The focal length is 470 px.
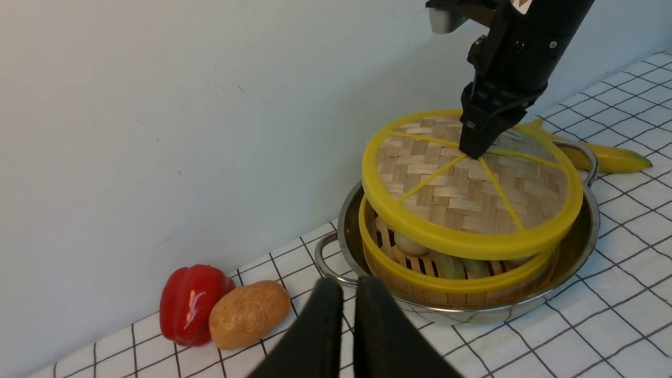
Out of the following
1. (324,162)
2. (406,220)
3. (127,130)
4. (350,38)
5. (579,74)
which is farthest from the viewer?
(579,74)

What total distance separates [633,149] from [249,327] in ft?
1.869

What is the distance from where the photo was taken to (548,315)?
48.4 centimetres

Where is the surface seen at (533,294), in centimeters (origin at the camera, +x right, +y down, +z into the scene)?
(17.7, 9.1, 43.2)

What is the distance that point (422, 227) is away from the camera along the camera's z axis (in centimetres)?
43.5

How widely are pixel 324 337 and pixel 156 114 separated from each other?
0.468 m

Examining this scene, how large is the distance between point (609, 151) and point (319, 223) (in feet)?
1.293

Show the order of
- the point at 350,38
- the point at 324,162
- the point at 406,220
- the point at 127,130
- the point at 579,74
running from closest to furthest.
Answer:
the point at 406,220 < the point at 127,130 < the point at 350,38 < the point at 324,162 < the point at 579,74

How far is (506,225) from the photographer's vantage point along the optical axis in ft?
1.436

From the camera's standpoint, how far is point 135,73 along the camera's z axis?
1.547ft

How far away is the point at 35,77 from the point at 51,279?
0.761 feet

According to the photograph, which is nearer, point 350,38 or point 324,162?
point 350,38

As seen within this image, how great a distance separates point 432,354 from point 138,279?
574 mm

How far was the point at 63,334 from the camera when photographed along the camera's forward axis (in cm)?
57.7

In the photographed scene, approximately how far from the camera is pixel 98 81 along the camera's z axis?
1.509ft

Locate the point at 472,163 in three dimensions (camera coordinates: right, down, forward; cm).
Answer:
(13.7, -3.2, 48.2)

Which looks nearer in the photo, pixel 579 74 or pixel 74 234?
pixel 74 234

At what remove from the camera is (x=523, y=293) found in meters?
0.463

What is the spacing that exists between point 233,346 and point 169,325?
7.6cm

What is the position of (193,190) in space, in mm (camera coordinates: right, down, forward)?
(-171, -5, 562)

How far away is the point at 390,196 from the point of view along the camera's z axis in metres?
0.461

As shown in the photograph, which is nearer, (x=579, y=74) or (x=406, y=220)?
(x=406, y=220)

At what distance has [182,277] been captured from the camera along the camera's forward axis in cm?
54.0
